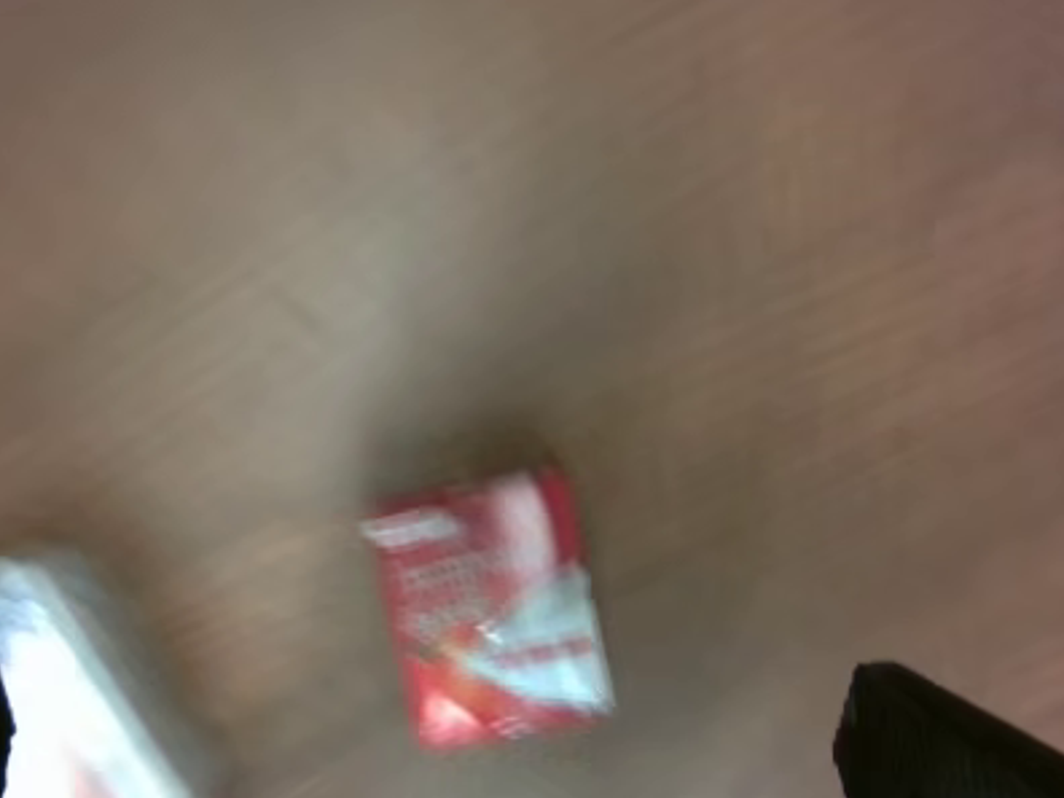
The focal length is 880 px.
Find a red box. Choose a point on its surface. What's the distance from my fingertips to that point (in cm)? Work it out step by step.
Where the fingertips would meet: at (409, 711), depth ≈ 9.5 cm
Red box: at (487, 592), depth ≈ 31.4 cm
Forward = object depth - fingertip depth = 31.4 - 9.5 = 21.9 cm
Right of the fingertips ≈ 2.8 cm
Down from the fingertips ≈ 3.7 cm
Total distance = √(forward² + right² + down²) = √(21.9² + 2.8² + 3.7²) = 22.4 cm
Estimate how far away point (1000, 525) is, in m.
0.337
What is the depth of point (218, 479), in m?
0.348
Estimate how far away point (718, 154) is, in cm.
33.8
